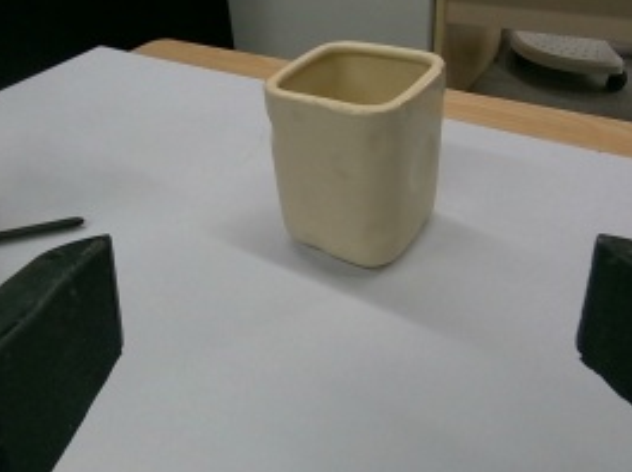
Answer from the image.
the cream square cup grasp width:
3.7 inches.
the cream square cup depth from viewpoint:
10.9 inches.
